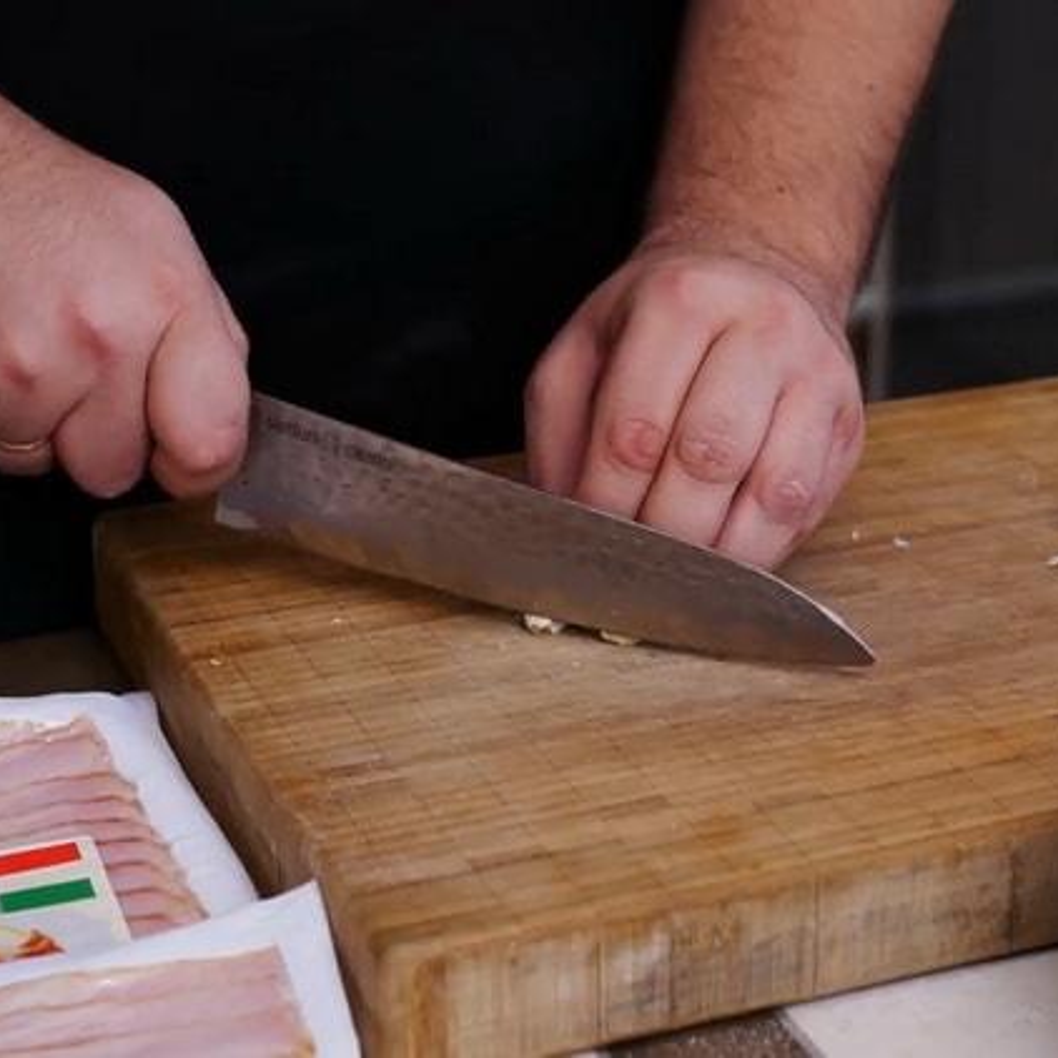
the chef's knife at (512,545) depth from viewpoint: 1190 millimeters
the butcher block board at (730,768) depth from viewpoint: 1117 millimeters
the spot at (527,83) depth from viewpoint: 1460 millimeters
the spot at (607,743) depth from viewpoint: 1132 millimeters
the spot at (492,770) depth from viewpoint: 1115 millimeters
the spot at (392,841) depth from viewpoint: 1077 millimeters
